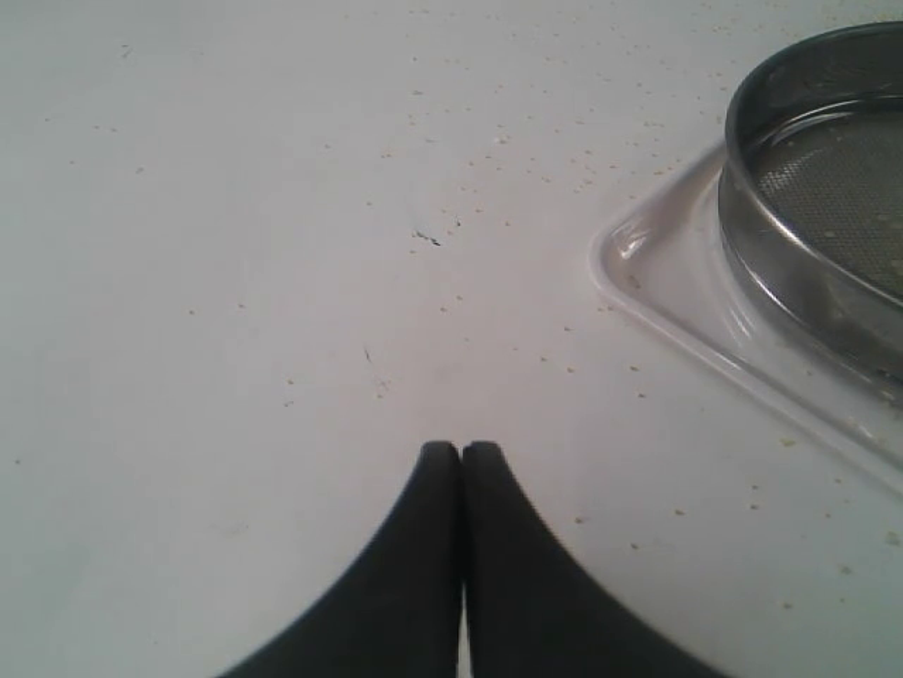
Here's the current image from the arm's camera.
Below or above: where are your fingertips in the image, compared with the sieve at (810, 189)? The fingertips appear below the sieve at (810, 189) in the image.
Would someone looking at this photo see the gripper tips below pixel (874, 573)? No.
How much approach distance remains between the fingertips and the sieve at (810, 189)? Looking down the gripper's axis, the fingertips are behind the sieve at (810, 189) by 8.5 inches.
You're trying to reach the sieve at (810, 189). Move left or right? With the gripper as reference, the sieve at (810, 189) sits to the right.
